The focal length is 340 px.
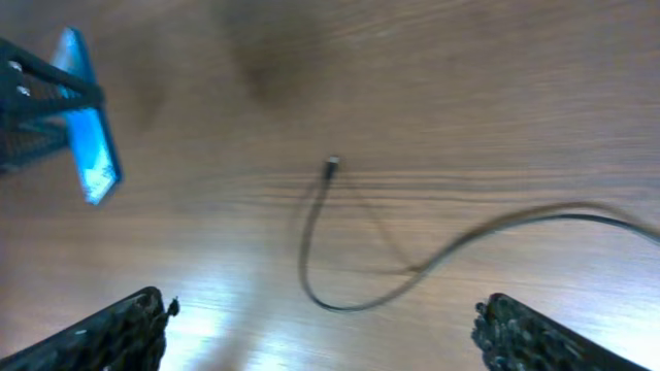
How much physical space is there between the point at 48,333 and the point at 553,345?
0.848 metres

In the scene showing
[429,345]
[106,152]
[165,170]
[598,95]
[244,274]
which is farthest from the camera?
[165,170]

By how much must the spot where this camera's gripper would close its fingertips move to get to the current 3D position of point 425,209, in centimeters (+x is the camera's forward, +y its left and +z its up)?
(22.6, -9.4, 1.1)

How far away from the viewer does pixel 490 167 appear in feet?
0.965

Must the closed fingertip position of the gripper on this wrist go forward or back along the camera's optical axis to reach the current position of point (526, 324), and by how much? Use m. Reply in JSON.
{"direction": "back", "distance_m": 0.019}

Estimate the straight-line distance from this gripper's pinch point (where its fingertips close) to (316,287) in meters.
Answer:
0.294

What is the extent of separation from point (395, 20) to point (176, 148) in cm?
32.4

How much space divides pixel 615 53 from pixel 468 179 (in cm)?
14.2

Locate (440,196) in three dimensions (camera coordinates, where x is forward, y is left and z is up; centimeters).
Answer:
(31.4, -10.7, -1.1)

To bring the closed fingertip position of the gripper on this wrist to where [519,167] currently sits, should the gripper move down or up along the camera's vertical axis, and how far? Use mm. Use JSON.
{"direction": "up", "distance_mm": 49}

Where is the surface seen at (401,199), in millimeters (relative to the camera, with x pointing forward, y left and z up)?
(330, -74, -15)

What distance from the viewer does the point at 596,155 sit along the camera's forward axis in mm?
262

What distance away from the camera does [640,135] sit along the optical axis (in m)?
0.250

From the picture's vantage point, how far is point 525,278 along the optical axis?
28.8 centimetres

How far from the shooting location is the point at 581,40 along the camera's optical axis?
26.2 centimetres

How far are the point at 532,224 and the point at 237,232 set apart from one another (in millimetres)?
320

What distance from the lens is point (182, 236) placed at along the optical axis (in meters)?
0.464

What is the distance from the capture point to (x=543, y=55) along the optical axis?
0.272 meters

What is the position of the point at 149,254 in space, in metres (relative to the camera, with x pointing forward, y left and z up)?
(0.496, 0.265, -0.104)

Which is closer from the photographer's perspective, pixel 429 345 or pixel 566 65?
pixel 566 65

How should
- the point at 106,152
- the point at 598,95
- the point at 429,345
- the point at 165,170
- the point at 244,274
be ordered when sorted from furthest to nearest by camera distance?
1. the point at 165,170
2. the point at 244,274
3. the point at 429,345
4. the point at 106,152
5. the point at 598,95

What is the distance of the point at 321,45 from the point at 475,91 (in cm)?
16.5

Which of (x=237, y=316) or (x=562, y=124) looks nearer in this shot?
(x=562, y=124)

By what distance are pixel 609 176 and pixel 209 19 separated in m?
0.452

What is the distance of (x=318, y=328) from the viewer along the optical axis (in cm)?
38.0

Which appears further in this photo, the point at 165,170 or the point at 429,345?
the point at 165,170

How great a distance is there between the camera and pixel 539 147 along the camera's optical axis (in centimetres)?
27.7
